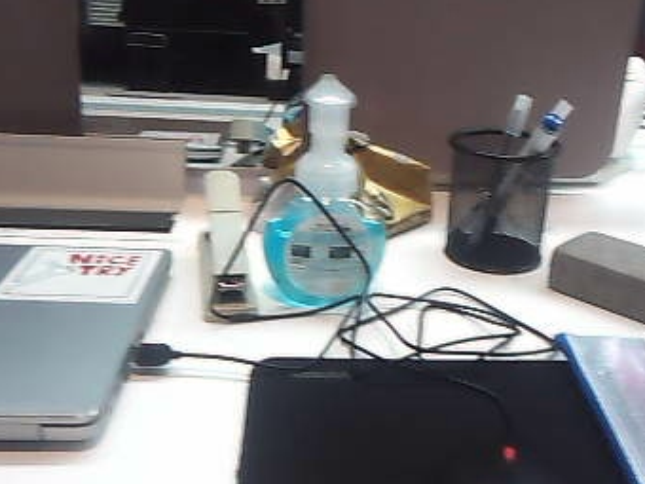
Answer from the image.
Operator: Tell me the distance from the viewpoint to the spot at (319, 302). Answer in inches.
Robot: Depth: 23.9in.
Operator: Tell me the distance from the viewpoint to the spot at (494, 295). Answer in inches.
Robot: Depth: 25.4in.
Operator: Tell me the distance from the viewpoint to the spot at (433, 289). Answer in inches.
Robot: Depth: 25.7in.
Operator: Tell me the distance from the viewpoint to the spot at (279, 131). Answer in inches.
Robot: Depth: 32.6in.
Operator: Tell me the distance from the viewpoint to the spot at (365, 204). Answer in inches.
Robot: Depth: 24.2in.
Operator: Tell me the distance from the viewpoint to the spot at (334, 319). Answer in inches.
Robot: Depth: 23.5in.
